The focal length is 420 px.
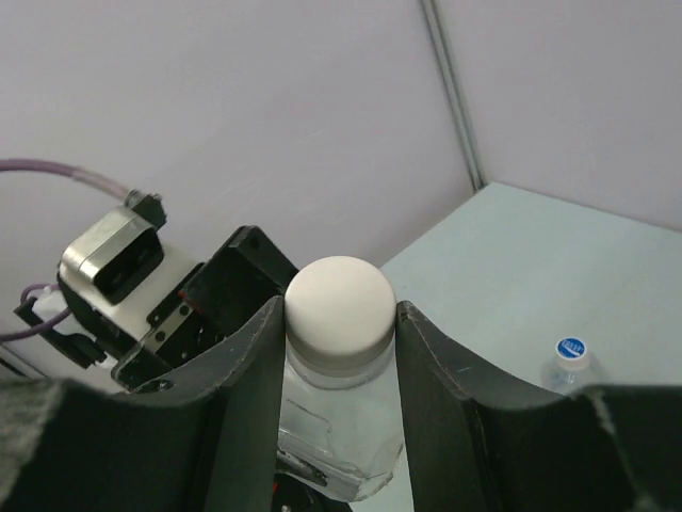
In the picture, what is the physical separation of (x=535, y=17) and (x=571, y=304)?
1.581 ft

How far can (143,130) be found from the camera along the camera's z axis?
69.8 centimetres

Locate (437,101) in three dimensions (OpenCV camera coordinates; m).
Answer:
(0.211, -0.360, 0.954)

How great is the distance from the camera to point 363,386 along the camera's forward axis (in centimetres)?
15.4

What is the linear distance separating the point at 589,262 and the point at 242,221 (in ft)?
2.143

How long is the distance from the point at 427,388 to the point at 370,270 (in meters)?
0.065

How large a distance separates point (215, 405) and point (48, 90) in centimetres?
75.3

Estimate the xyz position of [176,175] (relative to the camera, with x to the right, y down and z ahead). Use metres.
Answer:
(-0.306, -0.150, 0.750)

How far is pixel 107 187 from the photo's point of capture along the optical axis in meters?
0.243

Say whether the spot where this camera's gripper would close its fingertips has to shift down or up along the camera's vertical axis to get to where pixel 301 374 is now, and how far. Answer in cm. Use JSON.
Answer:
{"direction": "down", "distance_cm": 2.5}

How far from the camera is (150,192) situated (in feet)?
2.428

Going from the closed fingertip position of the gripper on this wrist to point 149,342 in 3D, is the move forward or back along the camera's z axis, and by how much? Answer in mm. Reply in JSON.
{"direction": "forward", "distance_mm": 83}

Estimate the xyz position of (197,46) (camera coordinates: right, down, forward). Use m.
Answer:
(-0.247, -0.354, 0.690)

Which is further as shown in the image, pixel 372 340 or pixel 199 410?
pixel 372 340

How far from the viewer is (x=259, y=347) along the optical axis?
98mm

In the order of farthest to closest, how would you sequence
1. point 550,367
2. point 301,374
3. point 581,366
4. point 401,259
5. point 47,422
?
1. point 401,259
2. point 550,367
3. point 581,366
4. point 301,374
5. point 47,422

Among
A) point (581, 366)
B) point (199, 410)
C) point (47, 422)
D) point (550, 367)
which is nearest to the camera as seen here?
point (47, 422)

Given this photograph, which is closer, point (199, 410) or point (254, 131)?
point (199, 410)

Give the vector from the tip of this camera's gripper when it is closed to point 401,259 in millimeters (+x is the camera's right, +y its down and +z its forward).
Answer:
(129, -14, 812)

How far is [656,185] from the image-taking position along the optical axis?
693 millimetres

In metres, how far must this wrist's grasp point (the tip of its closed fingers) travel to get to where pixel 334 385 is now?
0.029

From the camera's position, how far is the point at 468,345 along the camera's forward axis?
2.320 ft

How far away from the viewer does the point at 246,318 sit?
269mm

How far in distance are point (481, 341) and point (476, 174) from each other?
20.74 inches

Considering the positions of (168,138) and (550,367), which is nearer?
(550,367)

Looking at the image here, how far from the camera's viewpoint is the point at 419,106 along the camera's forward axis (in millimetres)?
937

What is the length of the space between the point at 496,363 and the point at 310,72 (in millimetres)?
621
